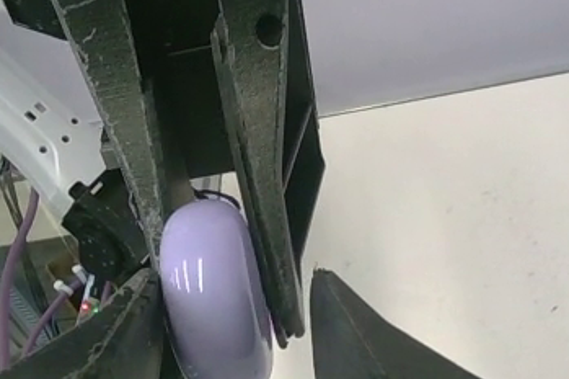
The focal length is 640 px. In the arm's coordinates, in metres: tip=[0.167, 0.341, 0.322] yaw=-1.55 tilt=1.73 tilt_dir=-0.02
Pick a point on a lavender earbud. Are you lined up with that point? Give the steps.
Lavender earbud: pixel (220, 337)
Where the gripper would land, going straight down: (237, 282)
Gap right in the picture ~ -0.002 m
Gap up in the picture ~ -0.017 m
Picture right, in the arm's axes = (cos(yaw), sin(yaw)) = (cos(-1.55), sin(-1.55)) = (0.021, -1.000)
Picture up, in the arm's axes = (-sin(yaw), cos(yaw)) = (1.000, 0.021)
Move = gap right * picture right + gap up * picture up = -0.002 * (0.021, -1.000) + (-0.017) * (1.000, 0.021) = (-0.017, 0.002) m
Goal = tip + move = (0.167, 0.341) + (-0.017, 0.002) = (0.150, 0.343) m
Length of the move = sqrt((-0.017)**2 + 0.002**2) = 0.017 m
Lined up (within 0.02 m)? 0.017 < 0.02, so yes
